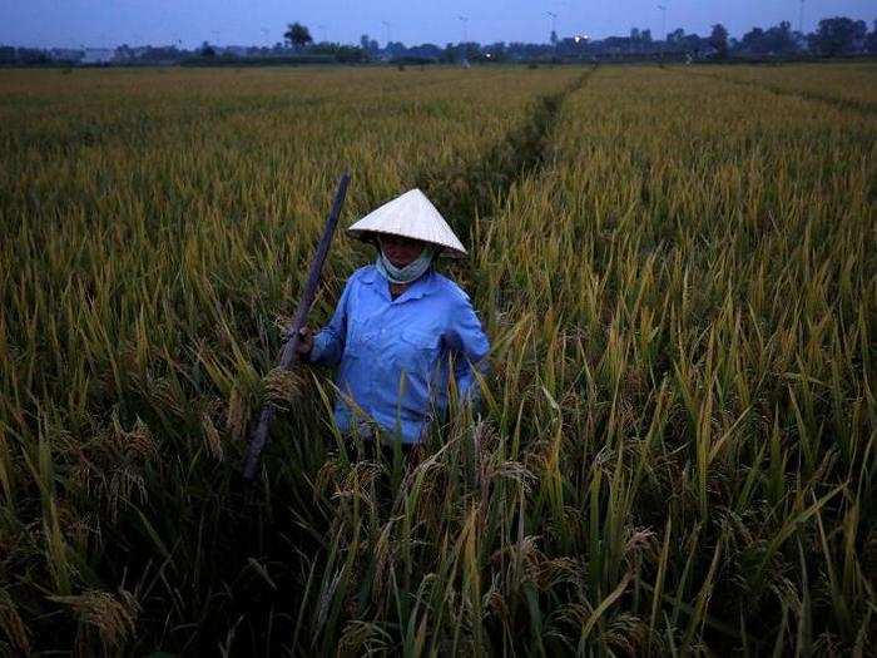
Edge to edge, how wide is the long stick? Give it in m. 0.03
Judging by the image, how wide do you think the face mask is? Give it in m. 0.20
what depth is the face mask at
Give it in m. 2.54
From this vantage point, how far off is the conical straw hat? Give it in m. 2.47
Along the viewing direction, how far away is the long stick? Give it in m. 2.42
